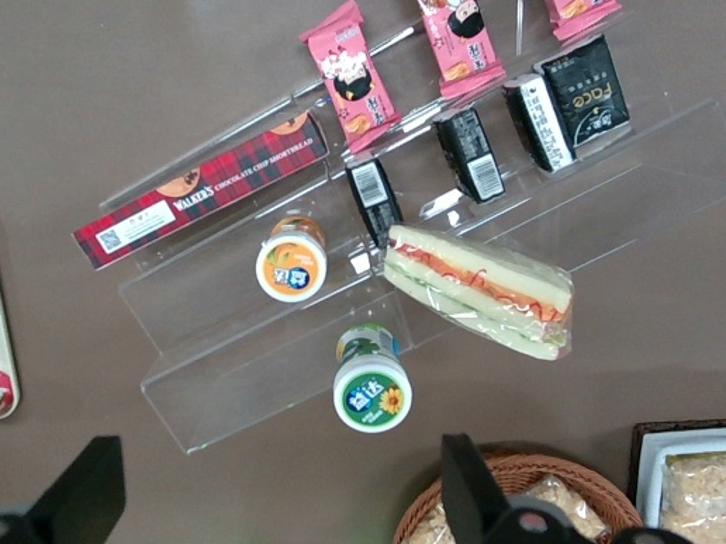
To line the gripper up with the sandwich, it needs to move 12 cm right.
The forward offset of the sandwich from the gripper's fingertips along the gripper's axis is 21 cm.
